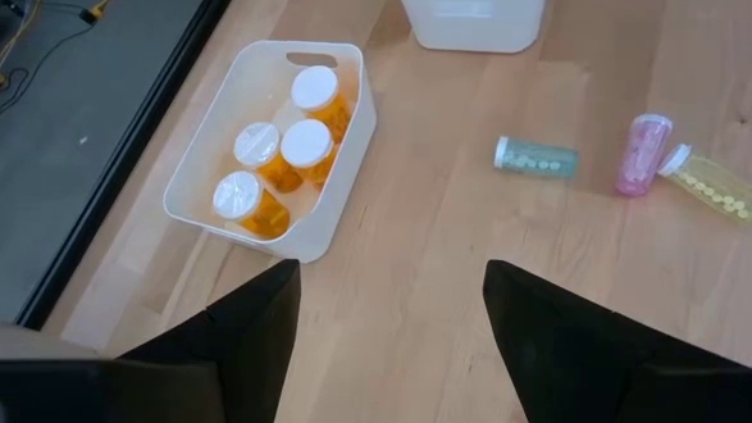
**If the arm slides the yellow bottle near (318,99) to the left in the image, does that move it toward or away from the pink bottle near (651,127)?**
Away from

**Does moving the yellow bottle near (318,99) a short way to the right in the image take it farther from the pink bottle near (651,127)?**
No

